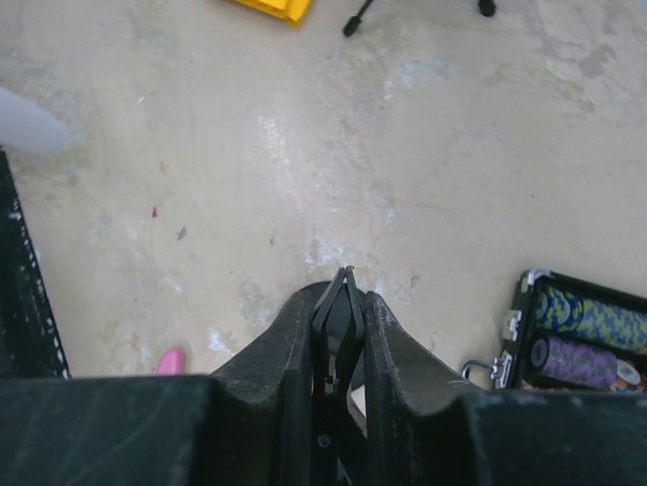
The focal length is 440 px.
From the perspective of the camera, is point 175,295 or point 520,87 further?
point 520,87

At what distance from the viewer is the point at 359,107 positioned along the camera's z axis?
46.3cm

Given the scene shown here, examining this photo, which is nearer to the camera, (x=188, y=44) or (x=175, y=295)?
(x=175, y=295)

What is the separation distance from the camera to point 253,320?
1.430 ft

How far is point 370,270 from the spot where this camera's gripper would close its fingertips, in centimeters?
29.8

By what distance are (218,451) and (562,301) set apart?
0.43 metres

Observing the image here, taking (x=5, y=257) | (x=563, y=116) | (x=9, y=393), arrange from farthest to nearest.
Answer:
(x=563, y=116), (x=5, y=257), (x=9, y=393)

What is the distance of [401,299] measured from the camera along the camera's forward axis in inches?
17.32

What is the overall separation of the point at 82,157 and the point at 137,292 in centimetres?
14.9

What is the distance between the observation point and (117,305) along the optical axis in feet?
1.43

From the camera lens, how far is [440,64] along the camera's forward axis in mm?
470

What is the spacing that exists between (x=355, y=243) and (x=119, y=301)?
23.9 centimetres

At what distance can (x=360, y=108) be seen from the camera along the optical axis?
46.3 cm

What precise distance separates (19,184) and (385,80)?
1.273ft

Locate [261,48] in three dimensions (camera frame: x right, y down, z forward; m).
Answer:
(-0.065, -0.206, 0.469)

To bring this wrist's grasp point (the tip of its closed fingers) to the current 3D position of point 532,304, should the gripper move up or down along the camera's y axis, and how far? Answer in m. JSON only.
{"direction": "down", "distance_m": 0.030}

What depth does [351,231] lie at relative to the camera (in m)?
0.45

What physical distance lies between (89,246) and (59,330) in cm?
8.6

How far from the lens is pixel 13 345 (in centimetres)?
42.7

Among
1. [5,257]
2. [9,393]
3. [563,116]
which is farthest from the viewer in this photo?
[563,116]

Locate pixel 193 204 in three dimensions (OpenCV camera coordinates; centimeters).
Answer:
(-13.0, -3.9, 44.9)

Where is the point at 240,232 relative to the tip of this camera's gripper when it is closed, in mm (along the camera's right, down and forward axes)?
(-88, -39, 298)

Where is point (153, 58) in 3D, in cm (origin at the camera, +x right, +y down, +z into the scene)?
(-17.8, -19.3, 46.7)

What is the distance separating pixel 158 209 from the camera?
0.45 meters

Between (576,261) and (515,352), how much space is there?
13.0 centimetres

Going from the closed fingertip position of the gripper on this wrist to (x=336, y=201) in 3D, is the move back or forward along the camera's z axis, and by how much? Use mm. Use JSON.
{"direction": "forward", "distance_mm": 303}
